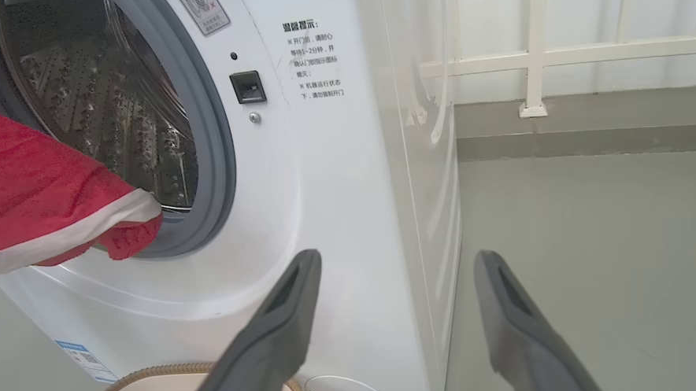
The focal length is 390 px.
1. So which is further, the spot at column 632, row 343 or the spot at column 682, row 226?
the spot at column 682, row 226
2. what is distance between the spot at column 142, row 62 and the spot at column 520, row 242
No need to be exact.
71 cm
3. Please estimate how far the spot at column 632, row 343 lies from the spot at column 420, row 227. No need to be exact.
38 cm
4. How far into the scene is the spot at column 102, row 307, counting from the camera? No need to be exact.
48 cm
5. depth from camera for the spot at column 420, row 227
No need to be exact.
34 cm
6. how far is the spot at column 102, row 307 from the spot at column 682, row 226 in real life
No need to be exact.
89 cm
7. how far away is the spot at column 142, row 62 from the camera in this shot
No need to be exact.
65 cm
